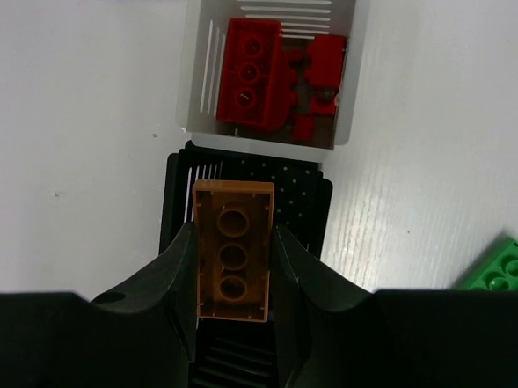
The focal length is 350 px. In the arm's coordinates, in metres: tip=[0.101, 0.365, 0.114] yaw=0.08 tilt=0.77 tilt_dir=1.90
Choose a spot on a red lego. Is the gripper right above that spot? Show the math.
Red lego: at (257, 99)
Spot straight below the gripper: (236, 231)
Gap right in the image ≈ -0.006 m, ignoring height (the point only appears right of the landing spot because of the viewpoint)
Gap up in the image ≈ 0.065 m
Image right, in the arm's axes = (cos(yaw), sin(yaw)) = (cos(0.08), sin(0.08)) = (0.997, 0.080)
Image up, in the arm's axes = (-sin(yaw), cos(yaw)) = (-0.080, 0.997)
Move = gap right × image right + gap up × image up = -0.006 × (0.997, 0.080) + 0.065 × (-0.080, 0.997) = (-0.011, 0.064) m
Goal = tip + move = (0.101, 0.365) + (-0.011, 0.064) = (0.090, 0.429) m
Distance to move = √((-0.011)² + 0.064²) = 0.065 m
Lined up (within 0.02 m)? 0.065 ≥ 0.02, so no
